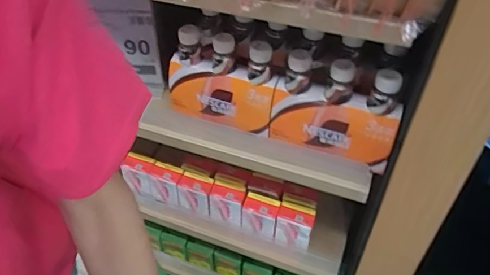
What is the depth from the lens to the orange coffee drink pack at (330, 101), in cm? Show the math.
Edges: (278, 76), (401, 117)
True size across the line of sight ≈ 19.1 cm
Size in the image = √((401 − 278)² + (117 − 76)²) = 130 px
Focal length ≈ 450 px
Distance from the camera = focal length × true size / size in the image = 450 × 19.1 / 130 = 66.1 cm
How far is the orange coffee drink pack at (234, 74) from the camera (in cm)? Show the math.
Edges: (170, 59), (276, 83)
True size across the line of sight ≈ 17.6 cm
Size in the image = √((276 − 170)² + (83 − 59)²) = 109 px
Distance from the camera = focal length × true size / size in the image = 450 × 17.6 / 109 = 72.7 cm
